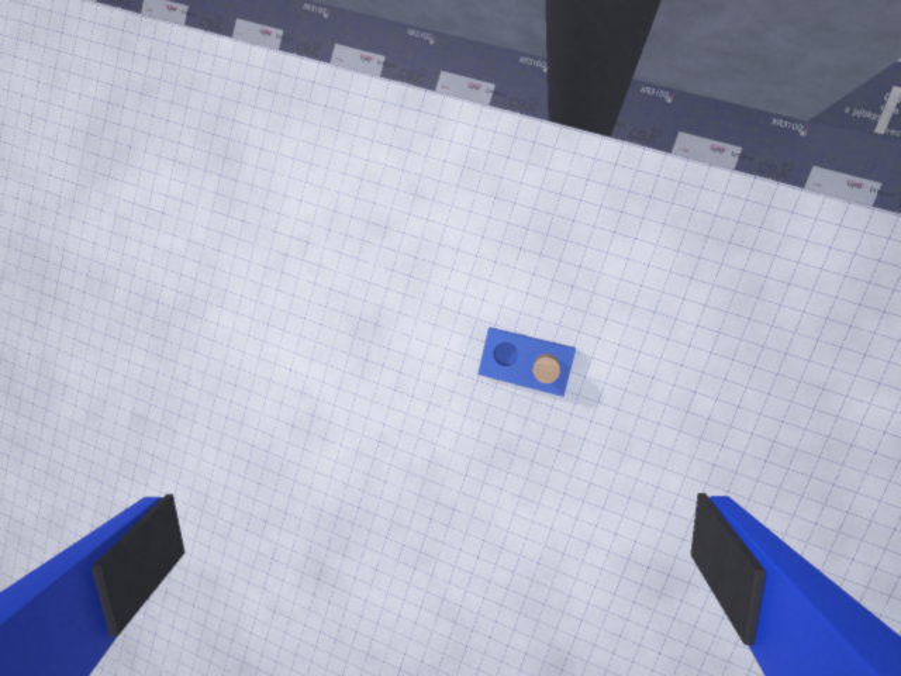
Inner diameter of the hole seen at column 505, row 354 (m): 0.017
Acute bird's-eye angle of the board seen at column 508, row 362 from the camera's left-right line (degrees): 13
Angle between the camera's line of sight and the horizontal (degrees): 78
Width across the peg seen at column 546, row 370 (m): 0.017
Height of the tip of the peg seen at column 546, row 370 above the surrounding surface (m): 0.022
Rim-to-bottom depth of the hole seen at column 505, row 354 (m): 0.011
